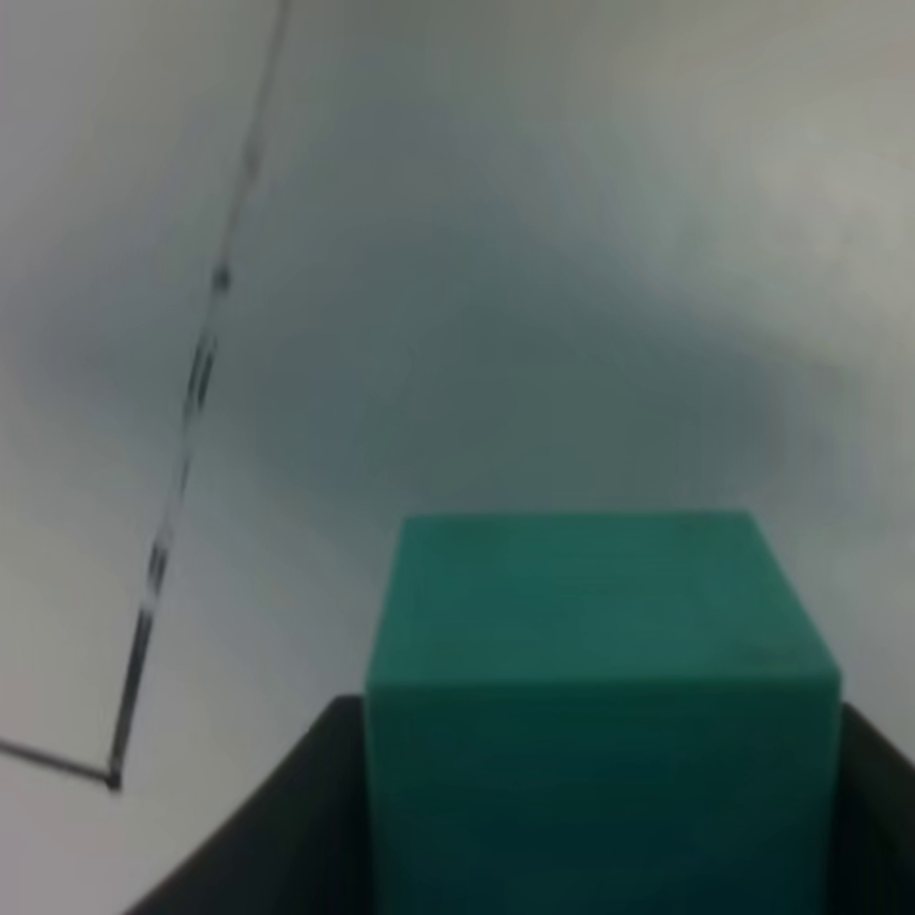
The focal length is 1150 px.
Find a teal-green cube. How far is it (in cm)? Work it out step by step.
Location: (605, 691)
Opposite edges: (366, 713), (837, 713)
Size in the image = 837 - 366 = 471 px
True size ≈ 4.1 cm
Depth = focal length × true size / size in the image = 1150 × 4.1 / 471 = 10.0 cm
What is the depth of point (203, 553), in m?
0.200
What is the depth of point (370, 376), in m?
0.191
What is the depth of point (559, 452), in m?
0.193
